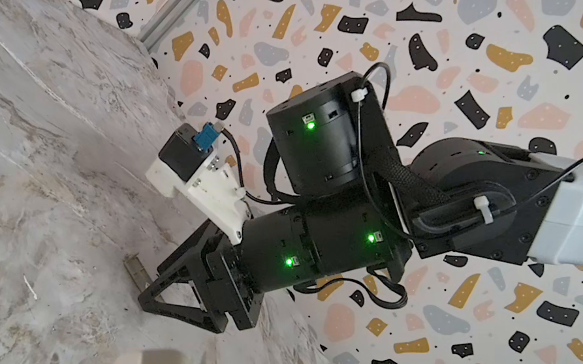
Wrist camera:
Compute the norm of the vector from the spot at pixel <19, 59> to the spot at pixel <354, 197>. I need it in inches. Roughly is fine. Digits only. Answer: 14
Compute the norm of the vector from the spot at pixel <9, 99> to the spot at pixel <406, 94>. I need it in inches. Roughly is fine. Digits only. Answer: 23
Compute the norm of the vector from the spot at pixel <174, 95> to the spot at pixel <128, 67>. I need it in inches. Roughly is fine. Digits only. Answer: 5
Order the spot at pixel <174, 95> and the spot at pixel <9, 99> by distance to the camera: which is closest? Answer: spot at pixel <9, 99>
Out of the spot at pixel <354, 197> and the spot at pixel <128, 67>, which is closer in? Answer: spot at pixel <354, 197>
